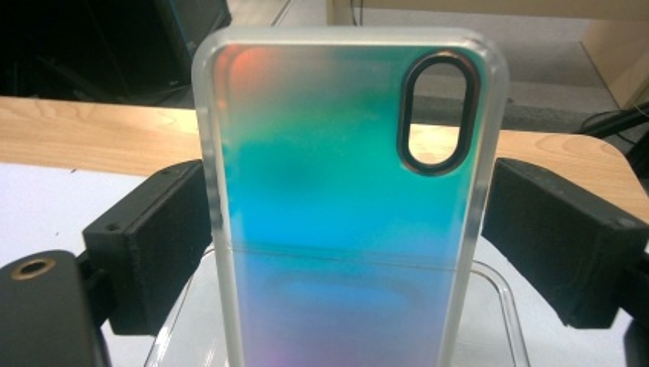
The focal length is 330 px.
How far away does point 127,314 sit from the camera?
6.6 centimetres

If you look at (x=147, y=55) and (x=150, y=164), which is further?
(x=147, y=55)

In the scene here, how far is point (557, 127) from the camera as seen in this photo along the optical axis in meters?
1.259

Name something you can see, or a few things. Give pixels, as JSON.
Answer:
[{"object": "iridescent phone case", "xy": [345, 190]}]

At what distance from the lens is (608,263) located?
2.49 inches

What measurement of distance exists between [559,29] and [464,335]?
2135 millimetres

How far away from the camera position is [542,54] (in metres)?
1.579

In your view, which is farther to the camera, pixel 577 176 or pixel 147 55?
pixel 147 55

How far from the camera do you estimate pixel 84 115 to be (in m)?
0.320

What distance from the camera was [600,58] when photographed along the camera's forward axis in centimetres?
147.0

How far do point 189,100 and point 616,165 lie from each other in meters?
1.452

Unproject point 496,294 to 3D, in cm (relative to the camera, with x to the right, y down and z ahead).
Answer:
(8.8, 5.6, 16.8)

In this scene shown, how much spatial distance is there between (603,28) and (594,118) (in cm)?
55.2

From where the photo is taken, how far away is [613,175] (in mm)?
251

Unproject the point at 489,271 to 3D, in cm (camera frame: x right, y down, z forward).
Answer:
(8.8, 4.6, 17.6)

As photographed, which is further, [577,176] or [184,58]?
[184,58]

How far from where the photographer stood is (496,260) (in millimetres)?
180

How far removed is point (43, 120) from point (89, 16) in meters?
1.049
